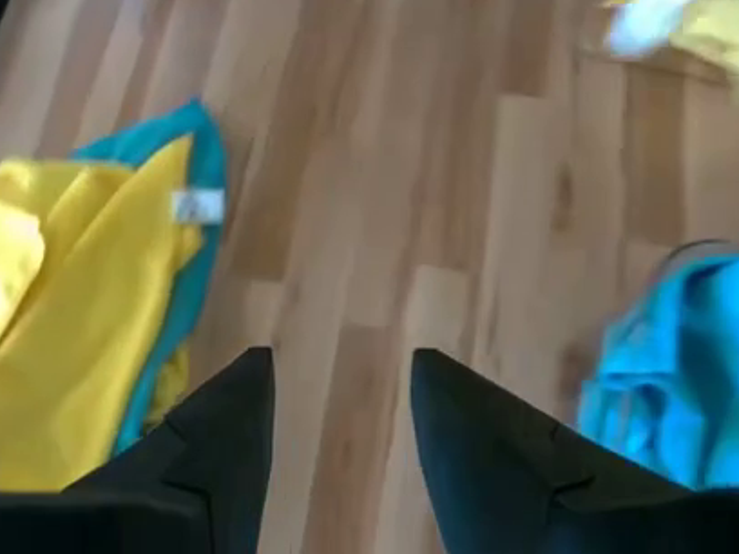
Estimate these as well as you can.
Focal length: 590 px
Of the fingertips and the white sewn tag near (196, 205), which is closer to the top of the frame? the white sewn tag near (196, 205)
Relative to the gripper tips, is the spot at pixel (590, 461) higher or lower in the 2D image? lower
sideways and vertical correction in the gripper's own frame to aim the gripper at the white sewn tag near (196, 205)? 7.7 centimeters to the left, then 3.2 centimeters down
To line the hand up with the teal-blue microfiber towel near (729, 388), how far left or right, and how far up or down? 20.1 centimeters to the right, then 9.3 centimeters down
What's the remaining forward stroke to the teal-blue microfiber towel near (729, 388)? around 15.3 centimeters
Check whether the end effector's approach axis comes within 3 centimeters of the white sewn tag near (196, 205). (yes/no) no
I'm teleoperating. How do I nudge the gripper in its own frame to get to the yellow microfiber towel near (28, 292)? 17.3 centimeters to the left, then 7.4 centimeters down, then 23.1 centimeters forward
